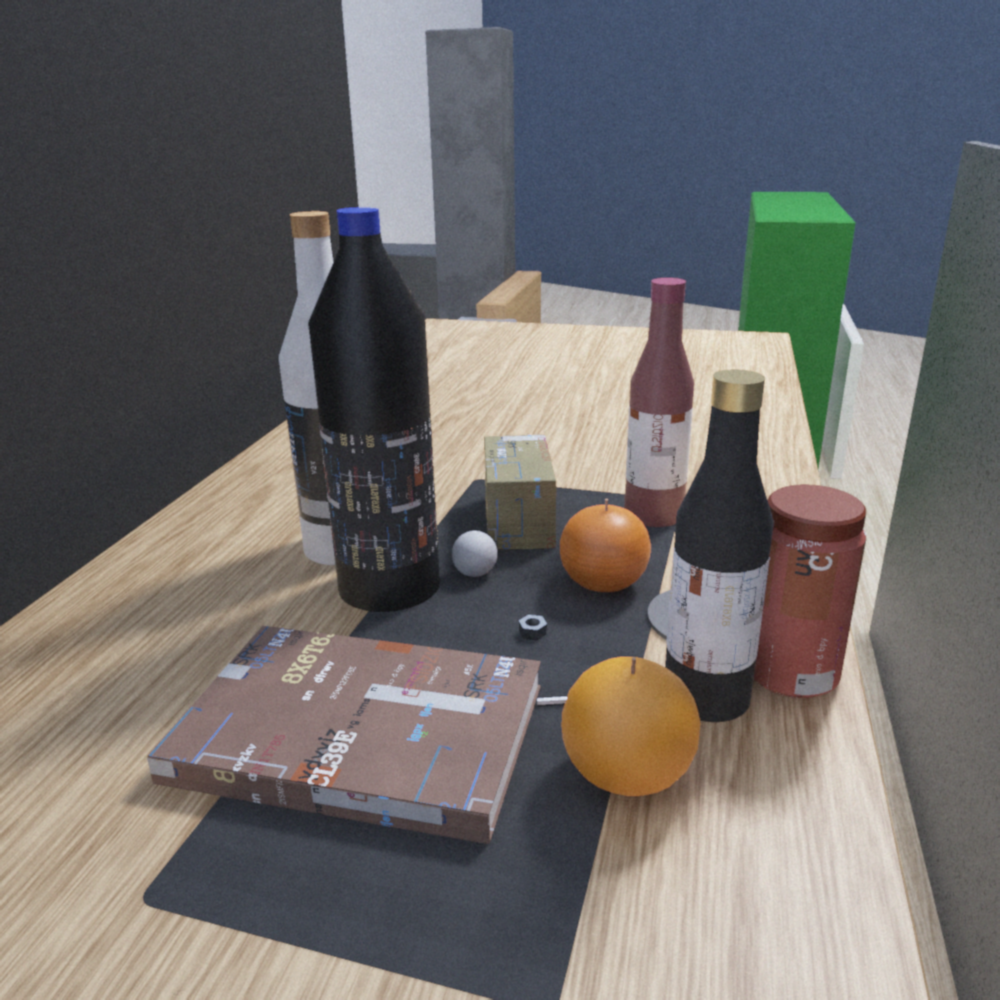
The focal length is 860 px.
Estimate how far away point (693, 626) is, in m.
0.553
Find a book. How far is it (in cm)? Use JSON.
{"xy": [357, 731], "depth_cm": 54.2}
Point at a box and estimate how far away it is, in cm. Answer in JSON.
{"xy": [520, 492], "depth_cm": 77.8}
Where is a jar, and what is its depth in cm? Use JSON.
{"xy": [809, 589], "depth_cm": 55.6}
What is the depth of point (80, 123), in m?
0.910
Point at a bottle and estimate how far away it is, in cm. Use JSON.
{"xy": [722, 556], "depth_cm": 52.4}
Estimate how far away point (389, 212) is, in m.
4.626
